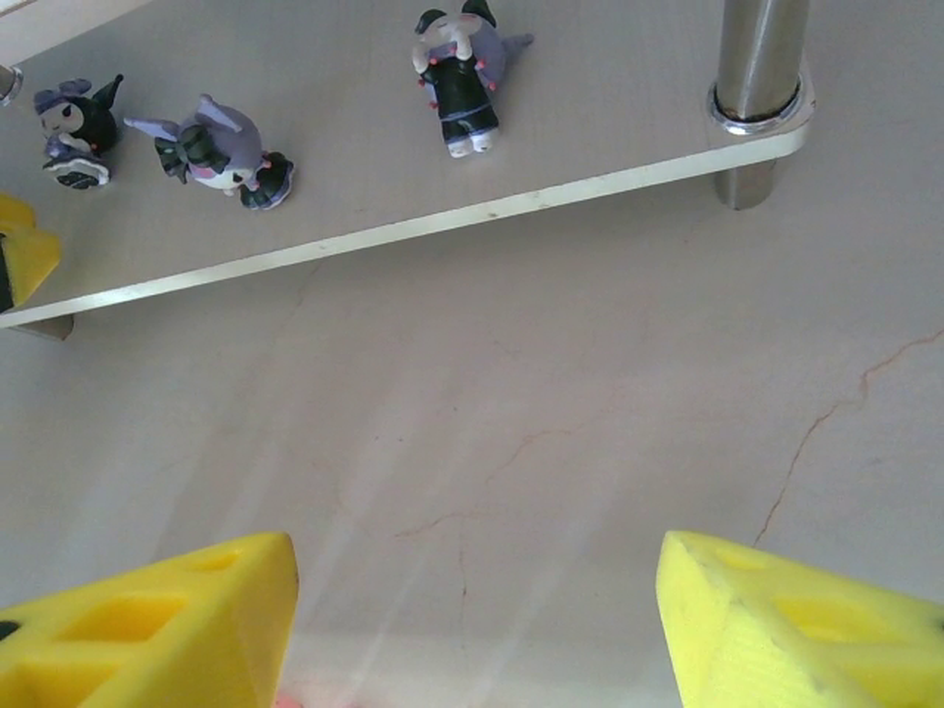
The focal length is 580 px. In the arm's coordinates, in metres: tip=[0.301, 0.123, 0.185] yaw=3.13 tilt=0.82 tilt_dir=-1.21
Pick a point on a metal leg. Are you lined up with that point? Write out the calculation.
Metal leg: at (755, 95)
Where the gripper would land, going straight down: (621, 537)
Error right in the image ≈ 0.064 m
Error up in the image ≈ 0.144 m
Image right, in the arm's axes = (cos(yaw), sin(yaw)) = (cos(3.13), sin(3.13)) = (-1.000, 0.012)
Image up, in the arm's axes = (-sin(yaw), cos(yaw)) = (-0.012, -1.000)
Move = error right × image right + error up × image up = 0.064 × (-1.000, 0.012) + 0.144 × (-0.012, -1.000) = (-0.066, -0.143) m
New position = tip + move = (0.301, 0.123) + (-0.066, -0.143) = (0.235, -0.020) m
Distance to move = √((-0.066)² + (-0.143)²) = 0.157 m
Lined up (within 0.02 m)? 0.157 ≥ 0.02, so no
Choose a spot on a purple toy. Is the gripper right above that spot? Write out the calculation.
Purple toy: at (214, 148)
Where the gripper would land, going straight down: (621, 537)
Error right in the image ≈ -0.138 m
Error up in the image ≈ 0.151 m
Image right, in the arm's axes = (cos(yaw), sin(yaw)) = (cos(3.13), sin(3.13)) = (-1.000, 0.012)
Image up, in the arm's axes = (-sin(yaw), cos(yaw)) = (-0.012, -1.000)
Move = error right × image right + error up × image up = -0.138 × (-1.000, 0.012) + 0.151 × (-0.012, -1.000) = (0.136, -0.153) m
New position = tip + move = (0.301, 0.123) + (0.136, -0.153) = (0.437, -0.030) m
Distance to move = √(0.136² + (-0.153)²) = 0.205 m
Lined up (within 0.02 m)? 0.205 ≥ 0.02, so no
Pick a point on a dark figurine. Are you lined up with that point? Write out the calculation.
Dark figurine: at (80, 126)
Where the gripper would land, going straight down: (621, 537)
Error right in the image ≈ -0.269 m
Error up in the image ≈ 0.215 m
Image right, in the arm's axes = (cos(yaw), sin(yaw)) = (cos(3.13), sin(3.13)) = (-1.000, 0.012)
Image up, in the arm's axes = (-sin(yaw), cos(yaw)) = (-0.012, -1.000)
Move = error right × image right + error up × image up = -0.269 × (-1.000, 0.012) + 0.215 × (-0.012, -1.000) = (0.266, -0.218) m
New position = tip + move = (0.301, 0.123) + (0.266, -0.218) = (0.567, -0.095) m
Distance to move = √(0.266² + (-0.218)²) = 0.344 m
Lined up (within 0.02 m)? 0.344 ≥ 0.02, so no
